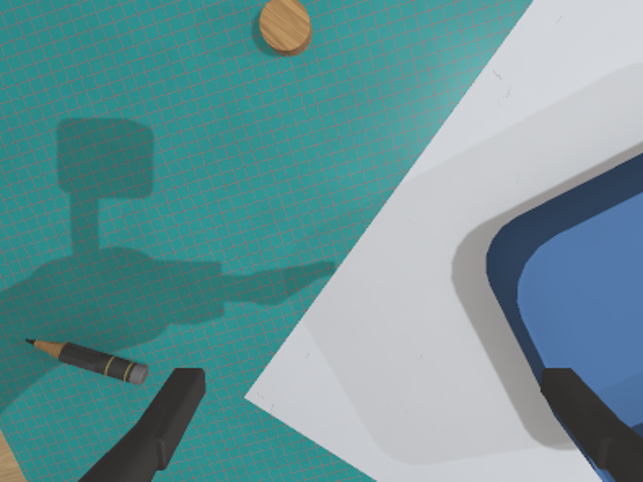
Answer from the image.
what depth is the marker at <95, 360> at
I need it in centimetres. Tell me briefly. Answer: The depth is 35.1 centimeters.
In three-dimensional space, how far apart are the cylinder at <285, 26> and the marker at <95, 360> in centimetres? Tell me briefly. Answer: Best guess: 26.9 centimeters.
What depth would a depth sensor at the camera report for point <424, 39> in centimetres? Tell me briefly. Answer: Close to 30.3 centimeters.
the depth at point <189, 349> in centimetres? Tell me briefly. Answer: Close to 35.9 centimeters.
